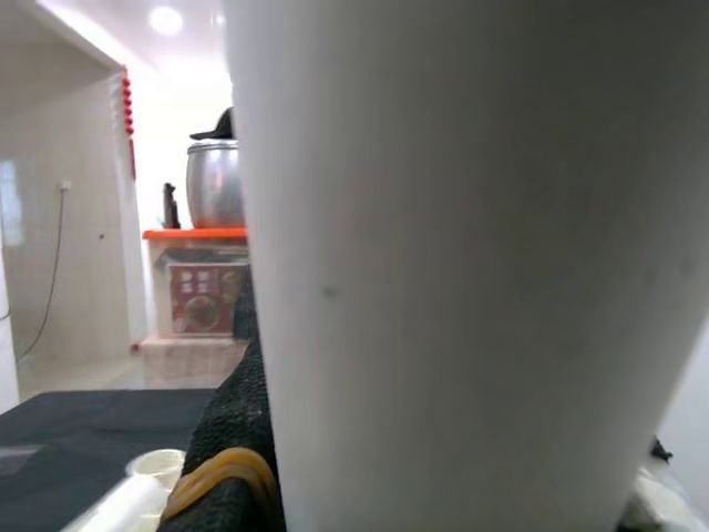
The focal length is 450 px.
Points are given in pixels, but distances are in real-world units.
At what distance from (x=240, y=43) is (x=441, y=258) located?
3.4cm

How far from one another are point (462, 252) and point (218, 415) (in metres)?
0.05

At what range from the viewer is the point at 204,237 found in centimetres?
98.8

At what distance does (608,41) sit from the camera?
0.04 metres

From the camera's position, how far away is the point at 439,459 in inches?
2.21

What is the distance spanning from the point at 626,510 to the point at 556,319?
37mm

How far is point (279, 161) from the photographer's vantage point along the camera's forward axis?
0.05 meters

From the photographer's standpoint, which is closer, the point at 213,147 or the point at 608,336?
the point at 608,336

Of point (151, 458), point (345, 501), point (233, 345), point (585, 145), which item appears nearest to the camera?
point (585, 145)

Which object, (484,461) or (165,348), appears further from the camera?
(165,348)

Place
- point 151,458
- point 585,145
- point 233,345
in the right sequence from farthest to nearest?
1. point 233,345
2. point 151,458
3. point 585,145

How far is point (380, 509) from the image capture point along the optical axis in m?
0.06

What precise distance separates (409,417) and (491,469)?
0.01 m

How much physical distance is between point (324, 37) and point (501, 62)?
0.056 feet

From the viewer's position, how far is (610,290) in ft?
0.15

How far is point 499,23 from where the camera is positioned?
0.04m

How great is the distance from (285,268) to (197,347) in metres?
0.98

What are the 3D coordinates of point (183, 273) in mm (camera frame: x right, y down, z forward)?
(-381, 27, 993)

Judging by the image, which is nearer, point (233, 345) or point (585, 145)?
point (585, 145)

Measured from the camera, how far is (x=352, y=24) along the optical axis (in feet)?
0.14

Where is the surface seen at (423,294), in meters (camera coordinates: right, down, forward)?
(0.007, 0.004, 0.048)

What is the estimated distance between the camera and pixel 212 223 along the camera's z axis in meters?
1.01

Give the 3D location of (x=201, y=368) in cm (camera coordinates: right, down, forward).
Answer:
(-32.8, 22.9, 95.3)
